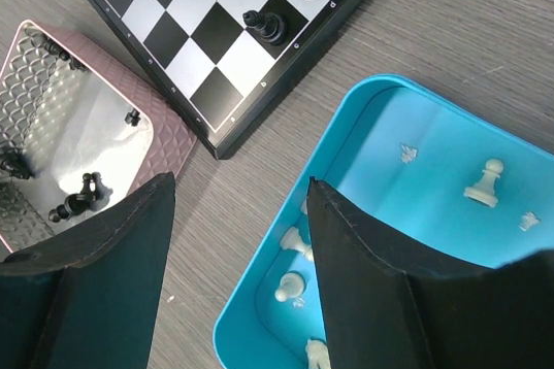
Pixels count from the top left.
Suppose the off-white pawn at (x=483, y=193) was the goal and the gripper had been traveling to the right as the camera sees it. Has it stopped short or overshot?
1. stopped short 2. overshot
1
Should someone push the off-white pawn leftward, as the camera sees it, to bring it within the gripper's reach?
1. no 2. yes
2
